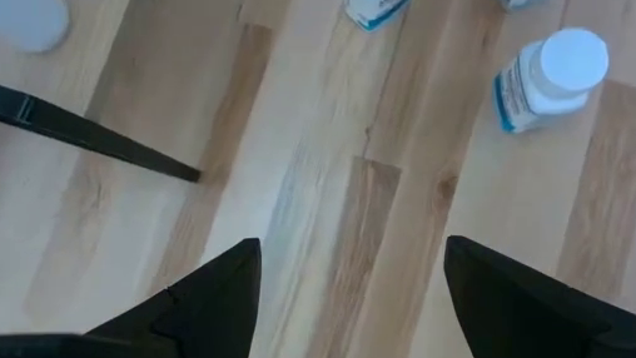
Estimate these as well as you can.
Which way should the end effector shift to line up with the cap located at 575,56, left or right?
For alignment with the cap located at 575,56, the direction of travel is right.
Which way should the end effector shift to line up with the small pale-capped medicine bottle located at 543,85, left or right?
For alignment with the small pale-capped medicine bottle located at 543,85, the direction of travel is right.
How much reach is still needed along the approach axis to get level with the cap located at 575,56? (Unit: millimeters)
The approach depth from the fingertips to the cap located at 575,56 is about 154 mm.
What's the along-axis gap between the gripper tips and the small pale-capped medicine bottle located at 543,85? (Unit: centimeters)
The fingertips would draw even with the small pale-capped medicine bottle located at 543,85 after a forward move of 15.6 cm.
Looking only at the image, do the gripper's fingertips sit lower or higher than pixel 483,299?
In the image, the gripper's fingertips appear higher than pixel 483,299.
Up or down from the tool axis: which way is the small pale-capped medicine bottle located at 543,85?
In the gripper's own frame, pointing straight at the small pale-capped medicine bottle located at 543,85 requires the gripper to move up.
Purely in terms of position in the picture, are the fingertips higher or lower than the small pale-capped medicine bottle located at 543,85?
In the picture, the fingertips appear lower than the small pale-capped medicine bottle located at 543,85.
